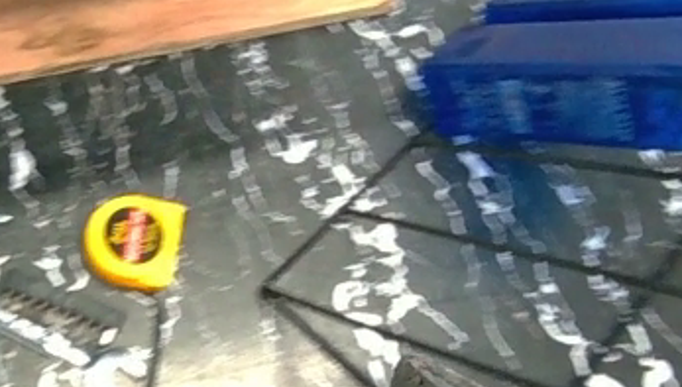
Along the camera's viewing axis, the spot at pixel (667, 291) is 66.7 centimetres out.
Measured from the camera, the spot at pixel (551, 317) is 62.5 centimetres away.
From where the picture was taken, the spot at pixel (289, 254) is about 57.6 centimetres away.
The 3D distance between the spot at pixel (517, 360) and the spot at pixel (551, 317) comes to 4.4 centimetres.
